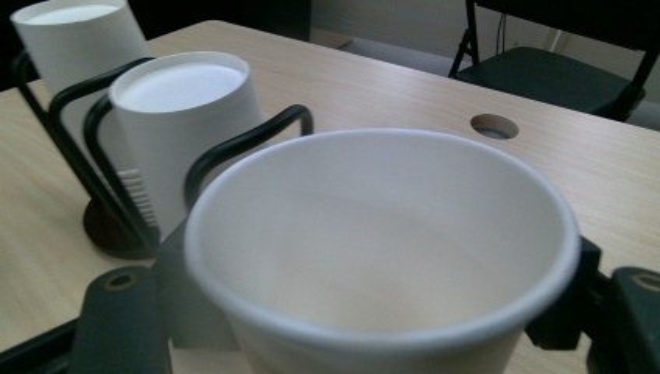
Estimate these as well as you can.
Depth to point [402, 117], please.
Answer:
Point [402, 117] sits about 14.8 inches away.
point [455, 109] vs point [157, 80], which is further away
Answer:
Point [455, 109] is further.
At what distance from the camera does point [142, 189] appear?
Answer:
Maybe 8.8 inches.
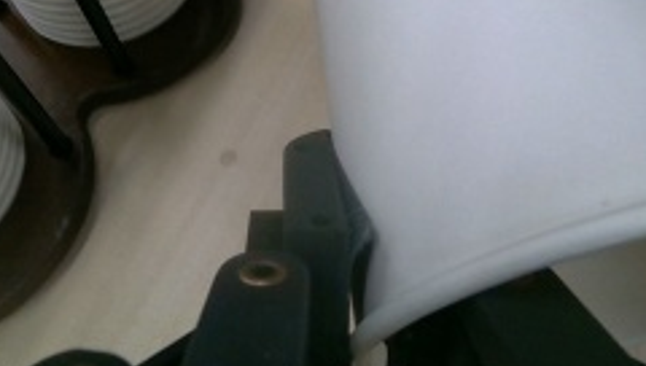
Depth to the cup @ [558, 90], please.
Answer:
The cup @ [558, 90] sits about 2.8 inches away.
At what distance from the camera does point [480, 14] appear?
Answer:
Maybe 3.1 inches.
